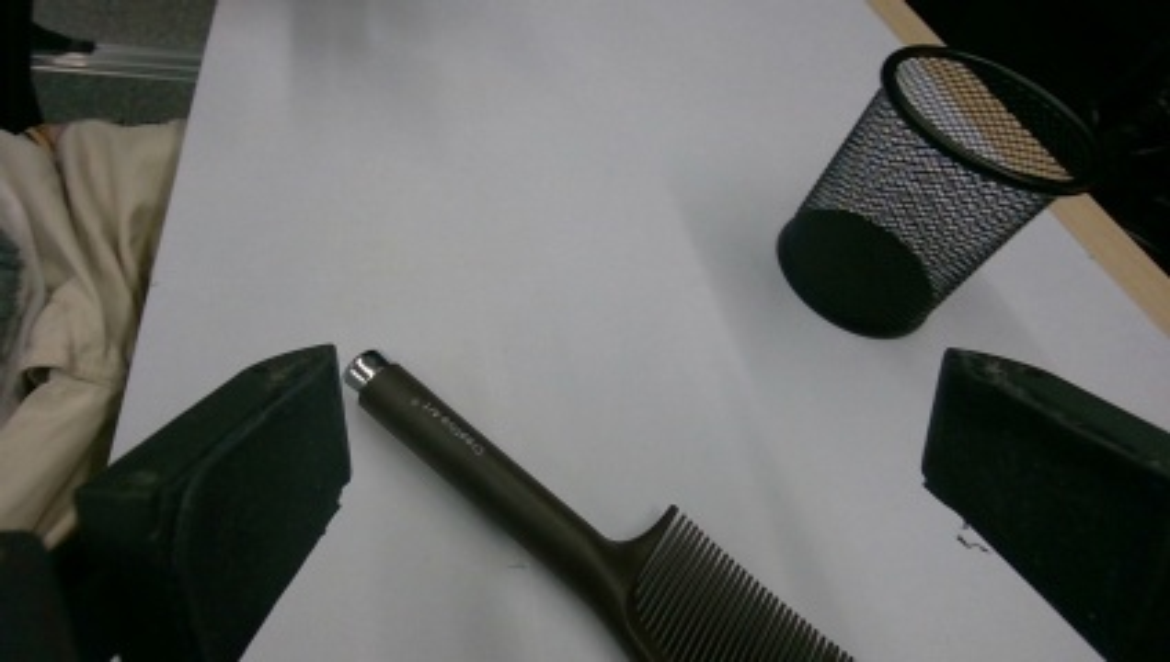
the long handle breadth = 0.7 inches
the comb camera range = 7.3 inches
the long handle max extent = 4.4 inches
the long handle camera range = 7.3 inches
